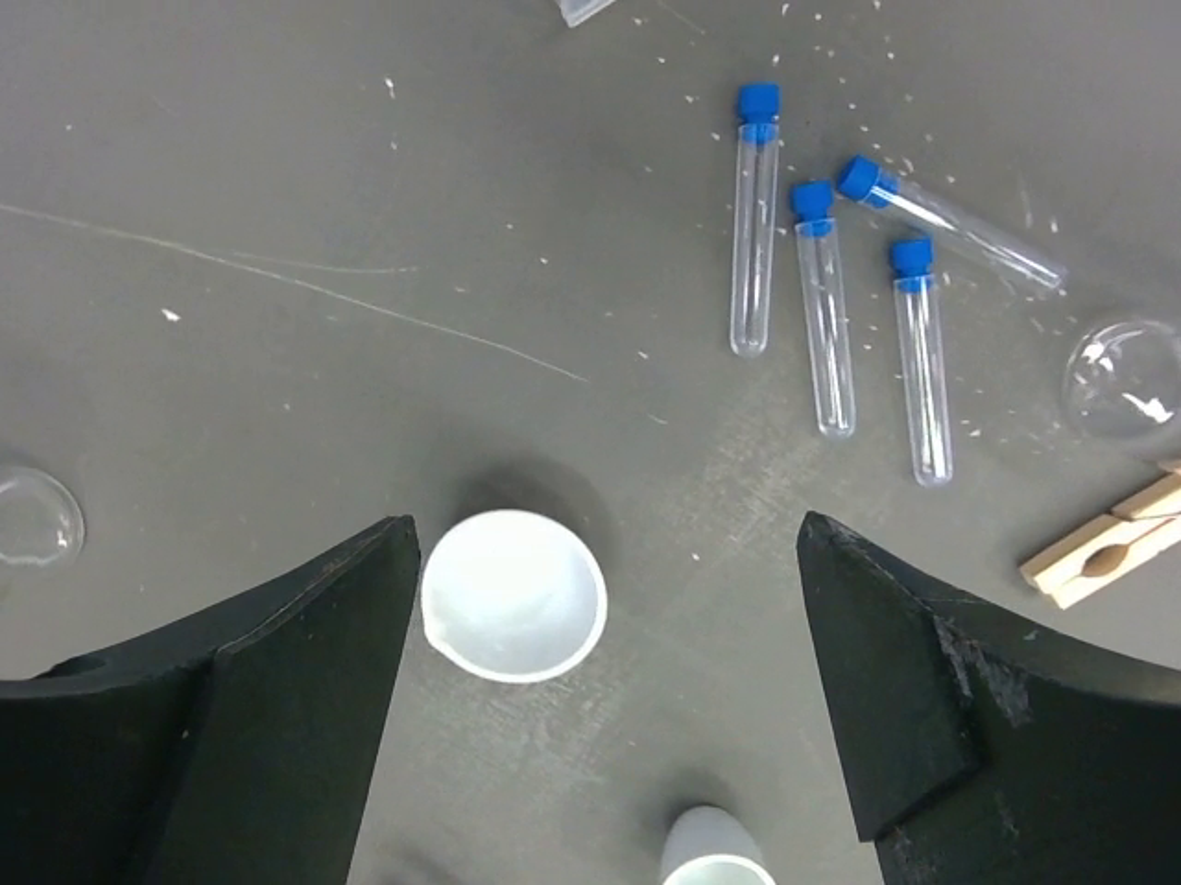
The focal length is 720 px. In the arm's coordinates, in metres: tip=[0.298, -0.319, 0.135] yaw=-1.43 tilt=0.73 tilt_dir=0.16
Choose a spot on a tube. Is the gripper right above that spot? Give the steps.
Tube: at (757, 176)
Going straight down, the gripper lands at: (616, 451)
Gap right in the picture ≈ 0.049 m
Gap up in the picture ≈ 0.096 m
Picture right, in the arm's axes = (cos(yaw), sin(yaw)) = (cos(-1.43), sin(-1.43)) = (0.140, -0.990)
Picture up, in the arm's axes = (-sin(yaw), cos(yaw)) = (0.990, 0.140)
Move = gap right * picture right + gap up * picture up = 0.049 * (0.140, -0.990) + 0.096 * (0.990, 0.140) = (0.102, -0.035) m
Goal = tip + move = (0.298, -0.319) + (0.102, -0.035) = (0.400, -0.354) m
Length of the move = sqrt(0.102^2 + (-0.035)^2) = 0.108 m
Lined up (within 0.02 m)? 0.108 >= 0.02, so no
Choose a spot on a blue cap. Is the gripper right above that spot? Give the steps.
Blue cap: at (912, 257)
Going straight down, the gripper lands at: (616, 451)
Gap right in the picture ≈ 0.100 m
Gap up in the picture ≈ 0.068 m
Picture right, in the arm's axes = (cos(yaw), sin(yaw)) = (cos(-1.43), sin(-1.43)) = (0.140, -0.990)
Picture up, in the arm's axes = (-sin(yaw), cos(yaw)) = (0.990, 0.140)
Move = gap right * picture right + gap up * picture up = 0.100 * (0.140, -0.990) + 0.068 * (0.990, 0.140) = (0.081, -0.089) m
Goal = tip + move = (0.298, -0.319) + (0.081, -0.089) = (0.379, -0.408) m
Length of the move = sqrt(0.081^2 + (-0.089)^2) = 0.120 m
Lined up (within 0.02 m)? 0.120 >= 0.02, so no
